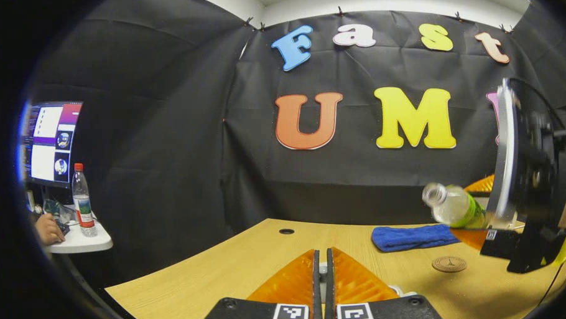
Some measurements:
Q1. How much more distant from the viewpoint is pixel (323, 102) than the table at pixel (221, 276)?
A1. By about 19.4 inches.

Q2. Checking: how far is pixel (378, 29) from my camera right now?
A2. Maybe 29.4 inches.

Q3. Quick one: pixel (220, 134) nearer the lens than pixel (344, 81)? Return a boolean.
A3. False

